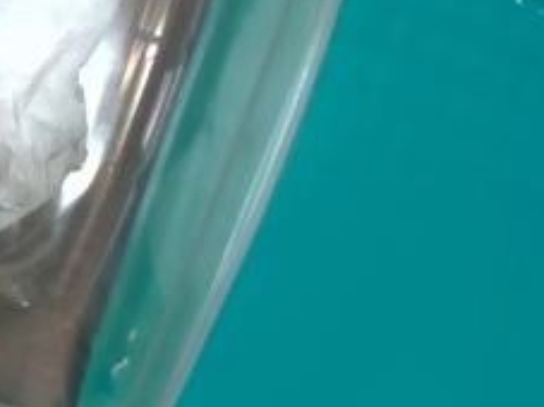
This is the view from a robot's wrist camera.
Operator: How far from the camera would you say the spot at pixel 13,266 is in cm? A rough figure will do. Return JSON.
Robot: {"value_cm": 27}
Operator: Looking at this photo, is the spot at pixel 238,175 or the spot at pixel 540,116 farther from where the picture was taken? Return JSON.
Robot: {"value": "spot at pixel 540,116"}
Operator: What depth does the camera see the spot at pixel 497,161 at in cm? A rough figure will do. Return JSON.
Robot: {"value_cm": 35}
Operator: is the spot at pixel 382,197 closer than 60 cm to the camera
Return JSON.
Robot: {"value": true}
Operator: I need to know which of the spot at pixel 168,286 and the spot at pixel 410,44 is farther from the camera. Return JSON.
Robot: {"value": "spot at pixel 410,44"}
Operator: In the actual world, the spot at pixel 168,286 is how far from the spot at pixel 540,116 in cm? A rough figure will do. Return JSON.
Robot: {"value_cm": 22}
